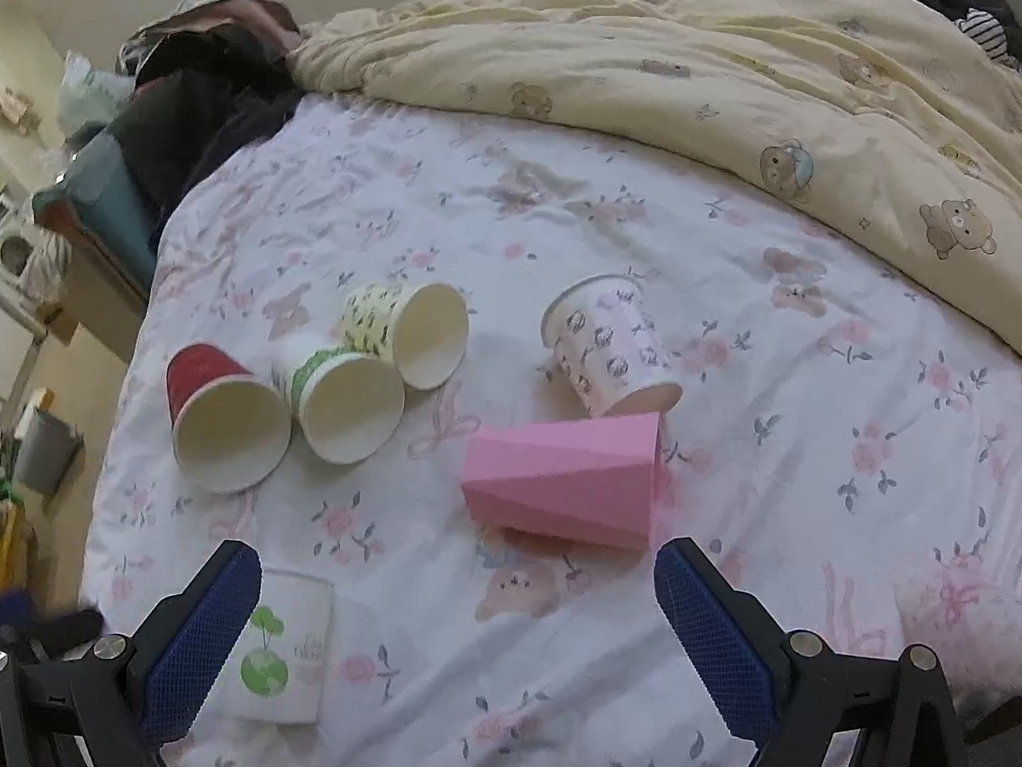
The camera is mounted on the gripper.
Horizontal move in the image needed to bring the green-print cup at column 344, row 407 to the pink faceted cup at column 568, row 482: right.
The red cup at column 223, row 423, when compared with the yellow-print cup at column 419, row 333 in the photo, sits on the left.
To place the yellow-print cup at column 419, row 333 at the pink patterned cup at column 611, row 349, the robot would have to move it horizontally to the right in the image.
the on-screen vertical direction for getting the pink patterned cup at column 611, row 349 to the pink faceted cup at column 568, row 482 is down
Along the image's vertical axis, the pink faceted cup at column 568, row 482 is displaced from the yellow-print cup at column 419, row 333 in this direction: down.
